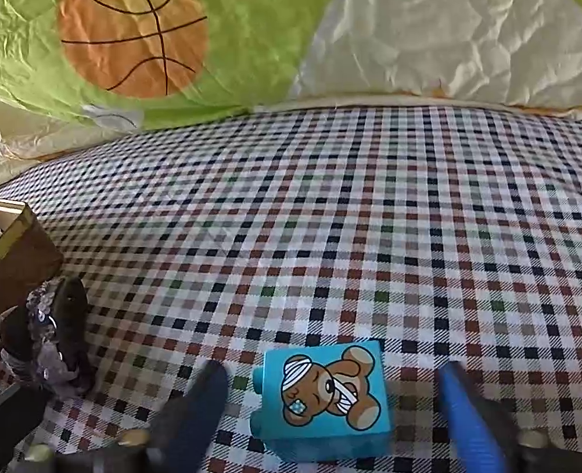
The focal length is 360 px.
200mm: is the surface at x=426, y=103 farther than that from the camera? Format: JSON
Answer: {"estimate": true}
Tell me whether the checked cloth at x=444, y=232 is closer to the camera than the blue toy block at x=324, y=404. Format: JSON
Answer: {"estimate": false}
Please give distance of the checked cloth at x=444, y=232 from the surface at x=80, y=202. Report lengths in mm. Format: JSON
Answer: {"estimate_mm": 299}
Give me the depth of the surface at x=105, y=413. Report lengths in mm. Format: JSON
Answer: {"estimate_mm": 134}
